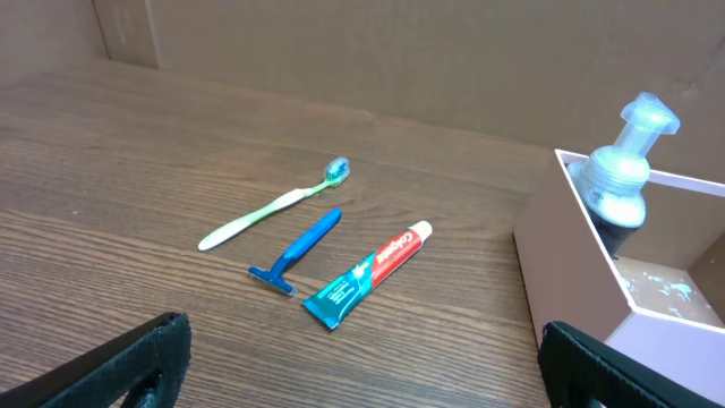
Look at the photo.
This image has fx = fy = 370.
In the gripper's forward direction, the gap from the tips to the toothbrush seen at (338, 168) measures 0.321 m.
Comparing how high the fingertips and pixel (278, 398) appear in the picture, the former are higher.
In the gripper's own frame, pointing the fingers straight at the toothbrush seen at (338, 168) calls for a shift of 0.029 m to the left and 0.073 m down.
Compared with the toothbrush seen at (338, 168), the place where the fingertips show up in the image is lower.
